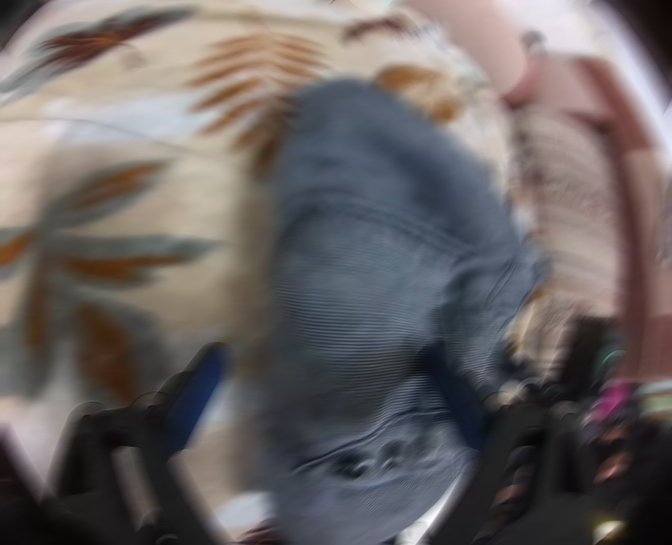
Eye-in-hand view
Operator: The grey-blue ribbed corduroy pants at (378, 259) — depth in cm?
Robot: 10.1 centimeters
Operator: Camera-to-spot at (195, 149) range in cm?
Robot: 11.5 centimeters
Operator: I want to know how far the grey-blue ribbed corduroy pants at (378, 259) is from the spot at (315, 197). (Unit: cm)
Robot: 3.6 centimeters
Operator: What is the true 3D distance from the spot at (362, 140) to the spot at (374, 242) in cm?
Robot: 5.0 centimeters
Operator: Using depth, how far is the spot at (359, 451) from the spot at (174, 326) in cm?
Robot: 9.8 centimeters
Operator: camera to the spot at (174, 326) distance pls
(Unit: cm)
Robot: 10.4 centimeters
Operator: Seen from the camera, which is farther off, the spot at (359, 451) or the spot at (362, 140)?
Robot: The spot at (362, 140)
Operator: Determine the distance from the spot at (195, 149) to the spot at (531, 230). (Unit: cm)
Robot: 52.0 centimeters
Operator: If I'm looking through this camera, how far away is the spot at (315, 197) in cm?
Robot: 10.2 centimeters
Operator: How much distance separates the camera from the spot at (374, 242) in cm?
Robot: 10.2 centimeters
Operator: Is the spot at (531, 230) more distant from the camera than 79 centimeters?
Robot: No
